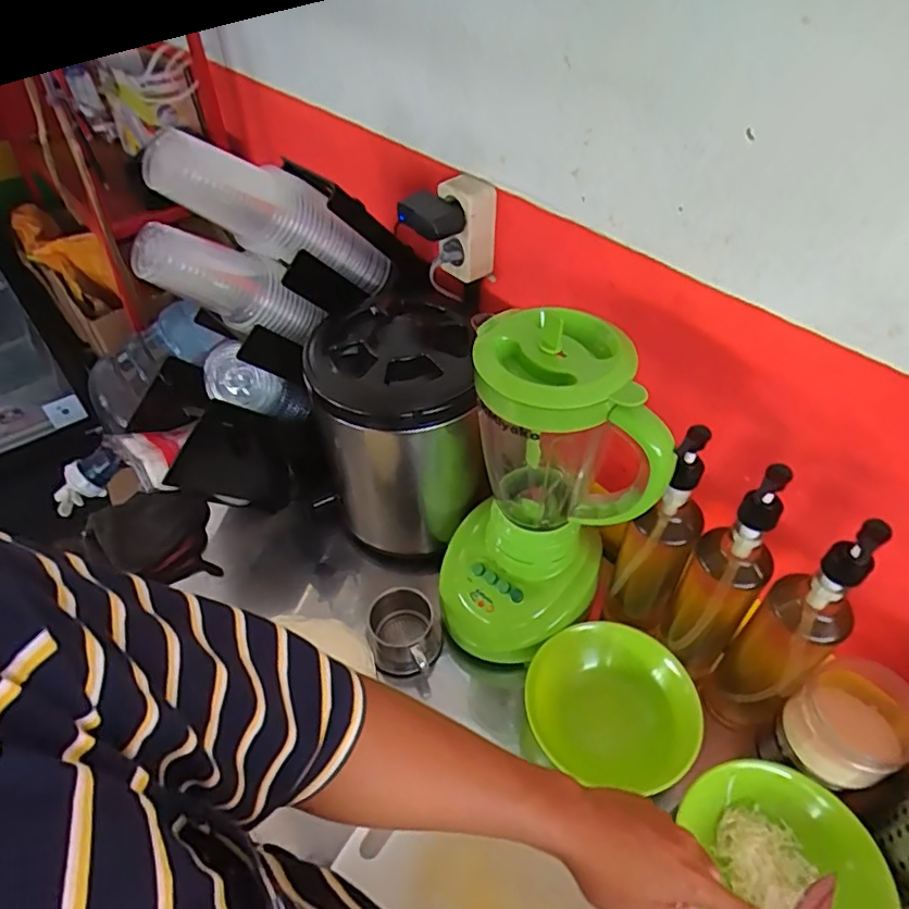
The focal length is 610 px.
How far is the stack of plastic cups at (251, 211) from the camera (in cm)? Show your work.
Edges: (144, 150), (390, 272)
True span ≈ 30.7 cm
Apparent span = √((390 − 144)² + (272 − 150)²) = 275 px
Depth = focal length × true span / apparent span = 610 × 30.7 / 275 = 68.1 cm
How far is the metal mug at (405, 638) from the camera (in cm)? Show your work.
Edges: (405, 586), (405, 678)
True span ≈ 10.6 cm
Apparent span = 678 − 586 = 92 px
Depth = focal length × true span / apparent span = 610 × 10.6 / 92 = 70.3 cm
